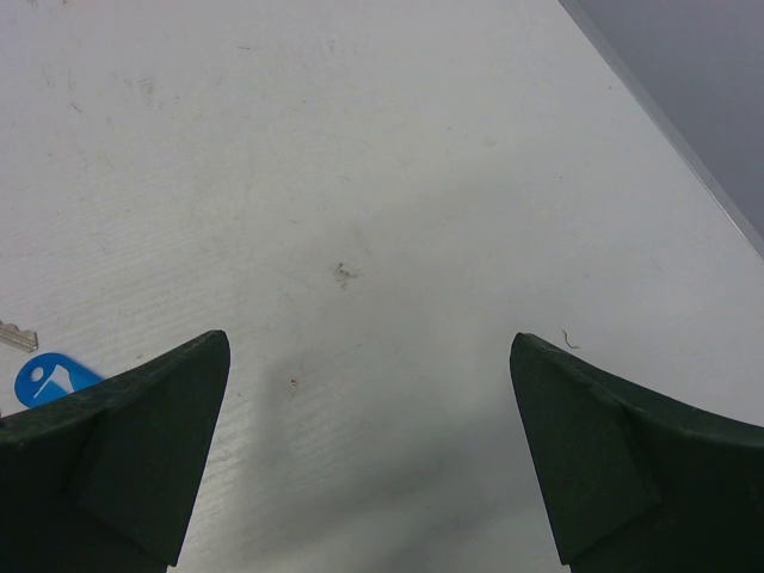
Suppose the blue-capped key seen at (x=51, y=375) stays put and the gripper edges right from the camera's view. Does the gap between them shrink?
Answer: no
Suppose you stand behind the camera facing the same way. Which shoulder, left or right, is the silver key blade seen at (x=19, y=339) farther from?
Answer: right
